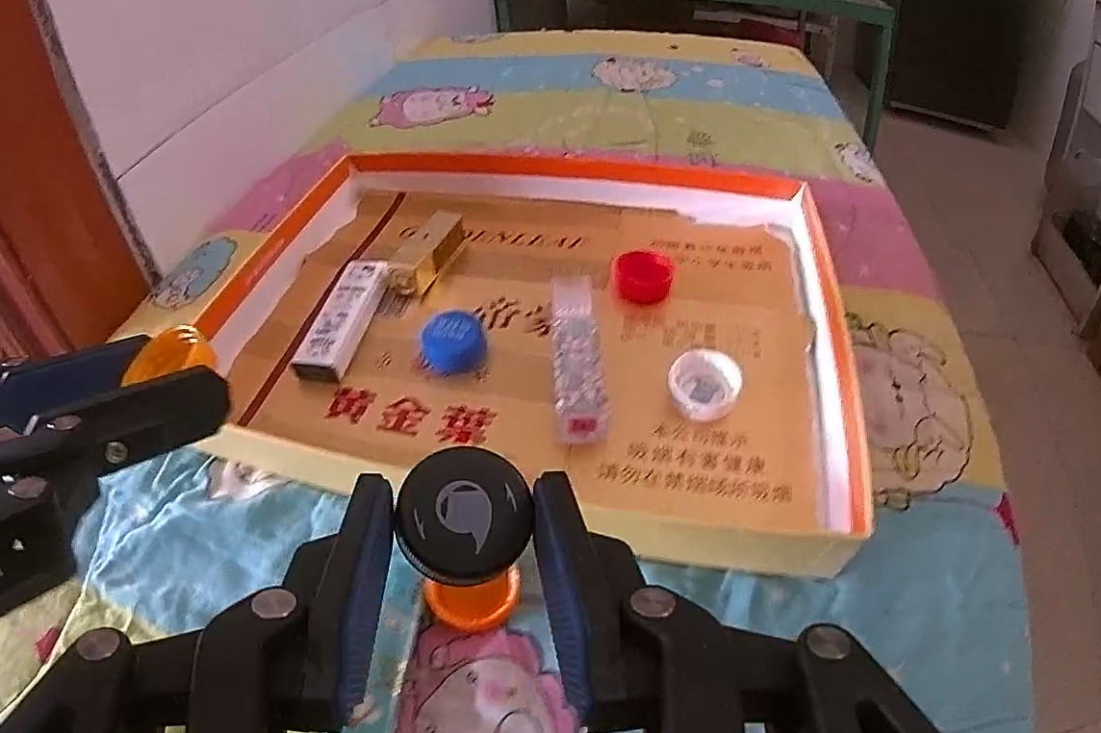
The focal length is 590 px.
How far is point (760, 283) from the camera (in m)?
0.281
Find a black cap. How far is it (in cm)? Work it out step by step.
Location: (463, 505)
Edges: (464, 446), (464, 585)
Span in the image = 585 - 446 = 139 px
Physical span ~ 2.9 cm
Distance from the camera = focal length * physical span / span in the image = 590 * 2.9 / 139 = 12.3 cm
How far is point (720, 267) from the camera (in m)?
0.296
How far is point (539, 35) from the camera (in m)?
0.682
